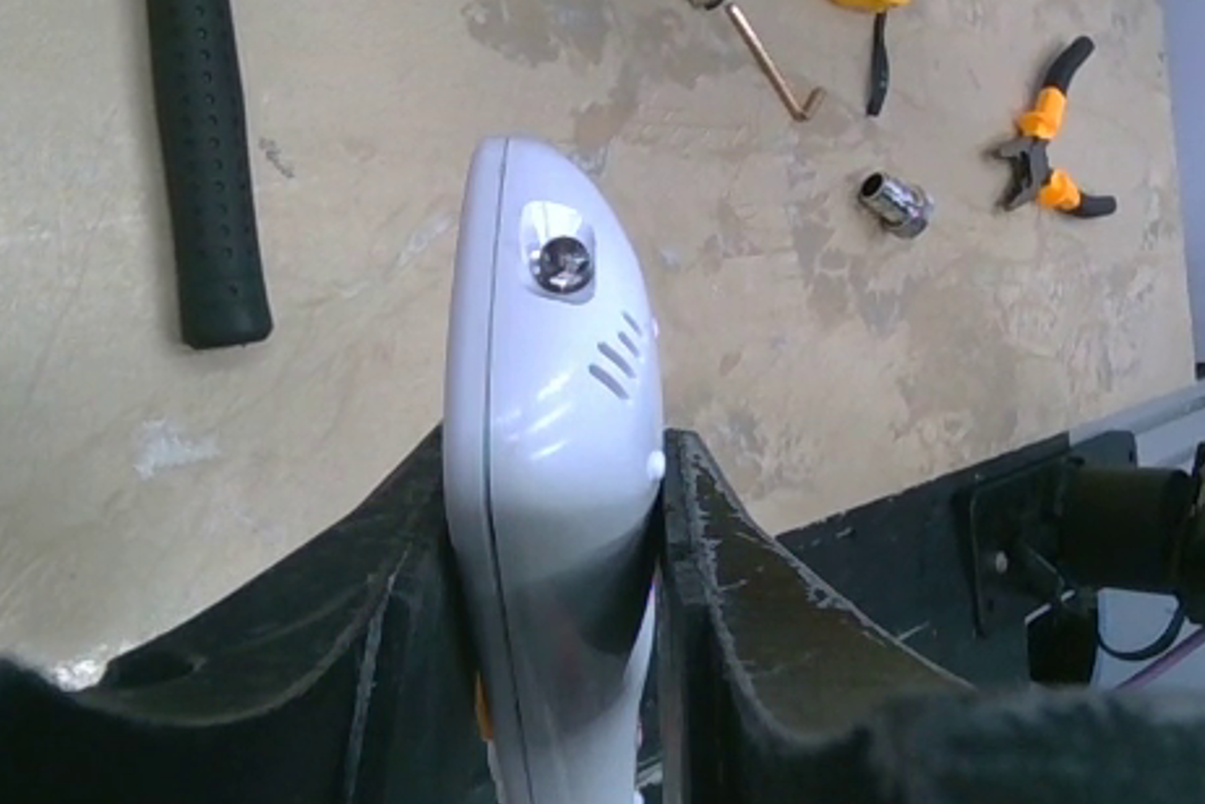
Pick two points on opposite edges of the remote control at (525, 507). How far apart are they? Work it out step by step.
Real size ≈ 2.1 cm
Edge pixels: (444, 507), (658, 507)
Apparent size = 658 - 444 = 214 px
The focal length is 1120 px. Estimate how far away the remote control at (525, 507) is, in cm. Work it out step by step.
Distance from the camera = focal length · real size / apparent size = 1120 · 2.1 / 214 = 11.0 cm
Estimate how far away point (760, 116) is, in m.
0.439
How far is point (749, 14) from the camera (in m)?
0.440
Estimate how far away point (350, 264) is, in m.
0.305
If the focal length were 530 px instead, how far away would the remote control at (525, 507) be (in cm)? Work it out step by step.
Distance from the camera = focal length · real size / apparent size = 530 · 2.1 / 214 = 5.2 cm
